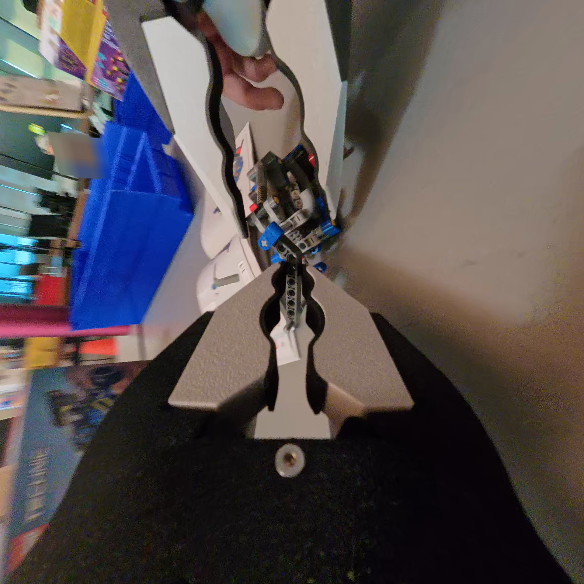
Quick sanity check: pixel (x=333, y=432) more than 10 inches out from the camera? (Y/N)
N

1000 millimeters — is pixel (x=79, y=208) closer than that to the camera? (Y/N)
N

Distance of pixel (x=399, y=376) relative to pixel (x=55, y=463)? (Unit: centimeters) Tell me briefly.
Straight-line distance, pixel (x=55, y=463) to pixel (x=399, y=376): 30.7 centimeters.

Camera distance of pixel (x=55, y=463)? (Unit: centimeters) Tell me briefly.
The distance between the lens and pixel (x=55, y=463) is 21.6 centimeters.

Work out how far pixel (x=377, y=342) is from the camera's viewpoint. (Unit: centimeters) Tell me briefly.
Pixel (x=377, y=342) has a depth from the camera of 8.3 centimeters.

